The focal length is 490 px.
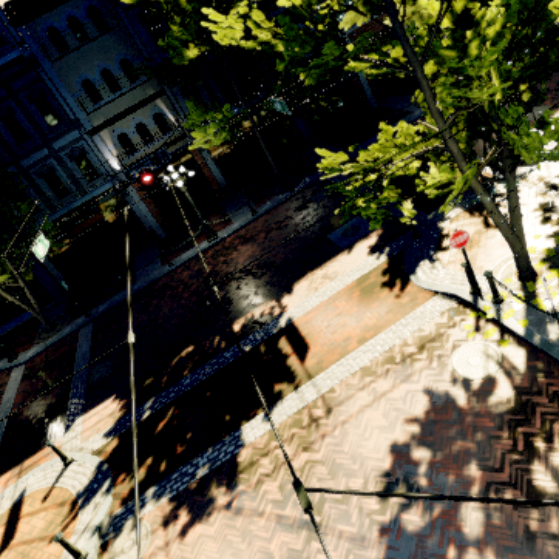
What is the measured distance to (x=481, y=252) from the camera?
41.7 ft

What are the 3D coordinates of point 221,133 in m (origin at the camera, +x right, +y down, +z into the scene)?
(-2.41, -6.15, 20.03)

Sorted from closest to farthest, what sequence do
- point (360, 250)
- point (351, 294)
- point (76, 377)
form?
point (351, 294), point (360, 250), point (76, 377)

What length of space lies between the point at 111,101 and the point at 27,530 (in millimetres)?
16249

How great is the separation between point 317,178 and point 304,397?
12.2 m

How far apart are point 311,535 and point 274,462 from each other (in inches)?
73.6

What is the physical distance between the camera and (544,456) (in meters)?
8.34

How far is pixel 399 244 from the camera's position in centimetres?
1489

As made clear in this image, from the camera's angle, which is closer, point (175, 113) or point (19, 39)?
point (19, 39)

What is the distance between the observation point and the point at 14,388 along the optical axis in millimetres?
19701

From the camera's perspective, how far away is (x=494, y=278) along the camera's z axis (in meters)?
10.6

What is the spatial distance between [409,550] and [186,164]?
2012 centimetres

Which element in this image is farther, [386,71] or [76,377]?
[76,377]

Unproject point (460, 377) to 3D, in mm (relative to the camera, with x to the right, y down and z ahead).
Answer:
(3662, 1912, 10230)

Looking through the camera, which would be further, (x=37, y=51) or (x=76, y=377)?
(x=37, y=51)

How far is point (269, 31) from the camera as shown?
320 inches

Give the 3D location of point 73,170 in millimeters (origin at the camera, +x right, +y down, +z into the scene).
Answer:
(-9772, -5252, 23081)

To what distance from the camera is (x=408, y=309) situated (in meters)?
12.5

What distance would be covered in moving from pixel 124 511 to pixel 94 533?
0.69 metres

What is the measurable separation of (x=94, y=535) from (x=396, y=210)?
1224 cm

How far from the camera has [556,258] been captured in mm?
11208

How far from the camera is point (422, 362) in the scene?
11.0 m

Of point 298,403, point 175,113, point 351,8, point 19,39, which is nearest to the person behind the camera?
point 351,8
